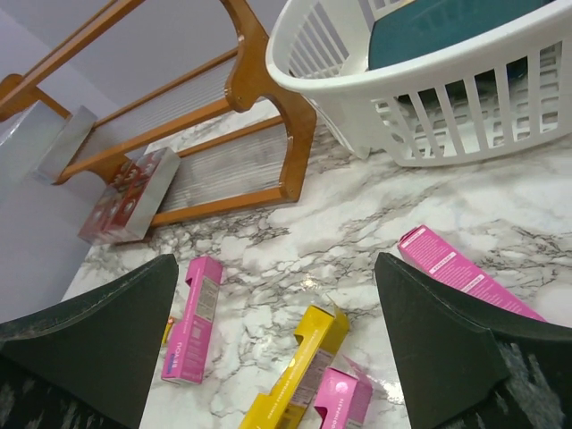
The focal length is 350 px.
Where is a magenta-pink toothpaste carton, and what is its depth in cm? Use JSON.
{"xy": [344, 395], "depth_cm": 28.5}
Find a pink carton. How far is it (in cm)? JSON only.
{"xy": [183, 366], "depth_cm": 40.0}
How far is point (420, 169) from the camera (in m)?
0.414
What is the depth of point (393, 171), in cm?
43.4
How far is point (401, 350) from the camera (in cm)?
11.7
